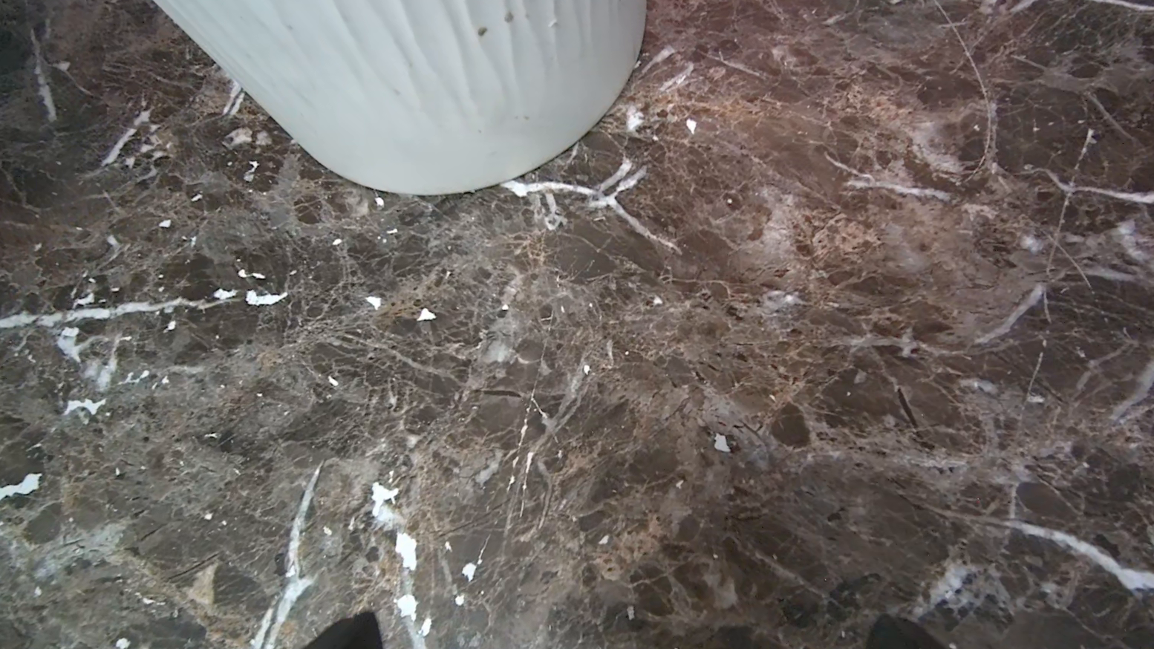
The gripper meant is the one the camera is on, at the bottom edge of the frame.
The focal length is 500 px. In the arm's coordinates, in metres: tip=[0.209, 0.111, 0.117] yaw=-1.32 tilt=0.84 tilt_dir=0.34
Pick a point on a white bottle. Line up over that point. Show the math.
White bottle: at (429, 34)
Spot straight below the gripper: (640, 605)
Gap right in the picture ≈ -0.064 m
Gap up in the picture ≈ 0.175 m
Picture right, in the arm's axes = (cos(yaw), sin(yaw)) = (cos(-1.32), sin(-1.32)) = (0.248, -0.969)
Picture up, in the arm's axes = (-sin(yaw), cos(yaw)) = (0.969, 0.248)
Move = gap right × picture right + gap up × picture up = -0.064 × (0.248, -0.969) + 0.175 × (0.969, 0.248) = (0.154, 0.105) m
New position = tip + move = (0.209, 0.111) + (0.154, 0.105) = (0.363, 0.216) m
Distance to move = √(0.154² + 0.105²) = 0.186 m
Lined up to begin with (within 0.02 m)? 0.186 ≥ 0.02, so no
